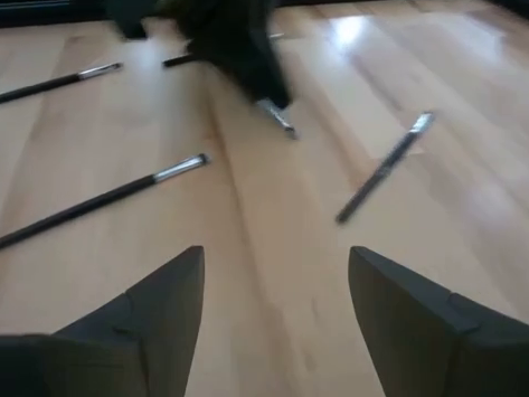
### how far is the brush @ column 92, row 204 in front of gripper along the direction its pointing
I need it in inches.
4.0 inches in the pointing direction.

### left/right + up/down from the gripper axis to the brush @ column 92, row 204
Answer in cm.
Move 10.0 centimeters left and 2.1 centimeters down.

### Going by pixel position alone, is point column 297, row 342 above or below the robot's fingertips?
Point column 297, row 342 appears below the robot's fingertips in the camera image.

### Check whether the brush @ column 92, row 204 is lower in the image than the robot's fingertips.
No.

